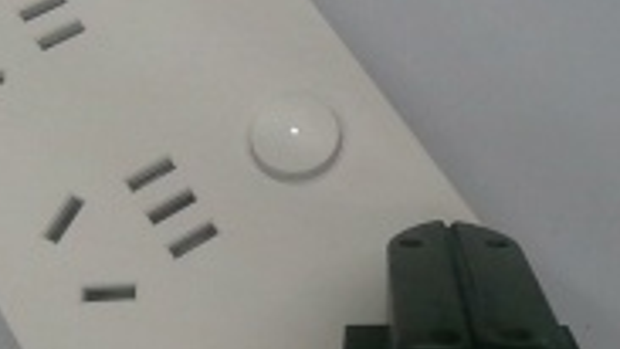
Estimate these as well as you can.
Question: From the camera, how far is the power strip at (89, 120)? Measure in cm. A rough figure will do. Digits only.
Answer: 12

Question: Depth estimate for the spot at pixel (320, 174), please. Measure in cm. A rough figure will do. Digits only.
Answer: 11

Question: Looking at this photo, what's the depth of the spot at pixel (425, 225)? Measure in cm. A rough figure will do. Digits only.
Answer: 11

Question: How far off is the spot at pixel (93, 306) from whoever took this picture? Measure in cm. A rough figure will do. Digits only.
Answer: 11

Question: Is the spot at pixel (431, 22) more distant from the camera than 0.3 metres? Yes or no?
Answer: No.

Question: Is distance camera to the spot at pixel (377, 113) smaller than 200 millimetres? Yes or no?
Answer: Yes.

